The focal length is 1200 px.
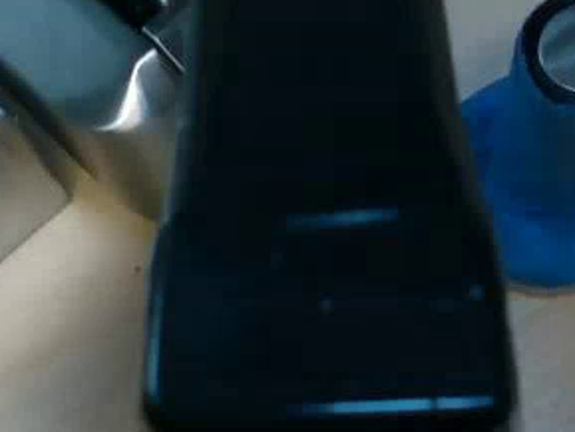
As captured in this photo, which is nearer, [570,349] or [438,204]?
[438,204]

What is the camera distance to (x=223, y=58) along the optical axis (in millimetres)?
95

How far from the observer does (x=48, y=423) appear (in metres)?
0.271

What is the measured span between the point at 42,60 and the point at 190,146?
16.0 cm

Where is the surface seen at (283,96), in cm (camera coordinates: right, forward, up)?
(0.0, 9.2, 0.9)

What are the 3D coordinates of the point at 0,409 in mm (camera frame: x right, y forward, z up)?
(-65, 273, -44)

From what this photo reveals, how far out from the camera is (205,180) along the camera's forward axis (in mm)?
87

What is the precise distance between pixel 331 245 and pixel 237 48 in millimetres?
20

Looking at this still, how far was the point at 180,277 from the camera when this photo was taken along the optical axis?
3.25 inches

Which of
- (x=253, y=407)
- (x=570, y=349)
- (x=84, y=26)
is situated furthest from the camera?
(x=570, y=349)

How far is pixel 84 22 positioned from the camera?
0.795 feet

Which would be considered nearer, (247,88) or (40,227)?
(247,88)

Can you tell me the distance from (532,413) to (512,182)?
0.168ft

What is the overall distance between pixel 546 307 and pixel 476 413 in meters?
0.195

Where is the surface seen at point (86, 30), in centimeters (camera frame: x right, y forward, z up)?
(-4.0, 24.2, 3.7)

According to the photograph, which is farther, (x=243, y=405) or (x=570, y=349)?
(x=570, y=349)

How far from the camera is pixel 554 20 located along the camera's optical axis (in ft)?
0.714

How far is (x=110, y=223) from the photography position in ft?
0.937

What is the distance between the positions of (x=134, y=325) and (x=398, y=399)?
20.3 cm

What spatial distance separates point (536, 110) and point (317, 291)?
14.5cm

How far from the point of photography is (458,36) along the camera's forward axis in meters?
0.294

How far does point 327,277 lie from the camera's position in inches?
3.26

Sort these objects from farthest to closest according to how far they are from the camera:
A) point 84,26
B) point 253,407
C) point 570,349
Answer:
point 570,349 > point 84,26 > point 253,407
